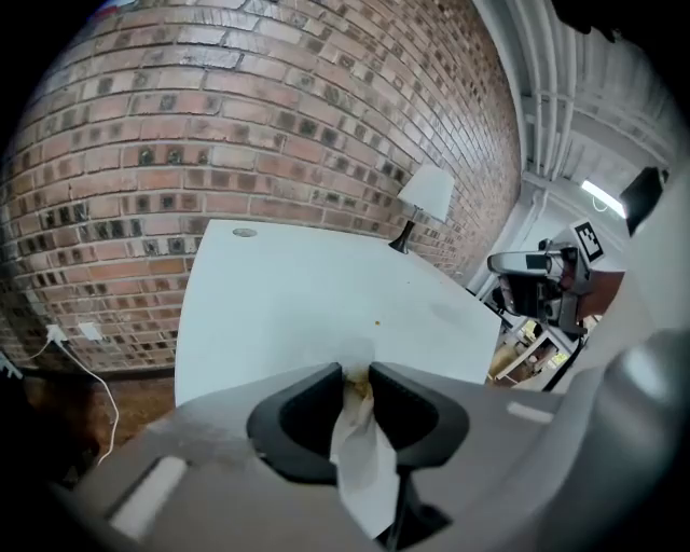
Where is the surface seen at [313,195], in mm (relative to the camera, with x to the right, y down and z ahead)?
(-116, -274, 475)

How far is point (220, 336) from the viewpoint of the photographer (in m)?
0.143

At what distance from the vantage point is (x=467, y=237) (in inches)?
56.39

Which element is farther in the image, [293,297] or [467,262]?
[467,262]

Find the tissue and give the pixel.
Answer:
(361, 453)

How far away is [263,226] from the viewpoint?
0.408 meters

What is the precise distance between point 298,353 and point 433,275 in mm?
562

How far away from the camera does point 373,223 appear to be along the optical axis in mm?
683

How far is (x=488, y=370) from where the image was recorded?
0.235m

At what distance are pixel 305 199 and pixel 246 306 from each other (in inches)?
15.95

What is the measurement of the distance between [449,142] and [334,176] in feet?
2.186

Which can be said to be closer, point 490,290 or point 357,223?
point 357,223

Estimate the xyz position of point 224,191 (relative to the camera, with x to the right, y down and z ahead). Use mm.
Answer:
(-325, -236, 329)

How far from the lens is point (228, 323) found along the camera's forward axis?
15.9 centimetres

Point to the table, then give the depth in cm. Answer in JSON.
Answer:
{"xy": [280, 313], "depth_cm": 20.3}

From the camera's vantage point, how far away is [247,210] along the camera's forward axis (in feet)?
1.294

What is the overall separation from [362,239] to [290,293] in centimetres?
45.3

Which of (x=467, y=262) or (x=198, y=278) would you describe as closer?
(x=198, y=278)

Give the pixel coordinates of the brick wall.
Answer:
[248,119]

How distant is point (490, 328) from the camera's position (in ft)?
1.239

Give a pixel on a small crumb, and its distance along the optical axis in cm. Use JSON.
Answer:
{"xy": [377, 322], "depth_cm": 25.4}
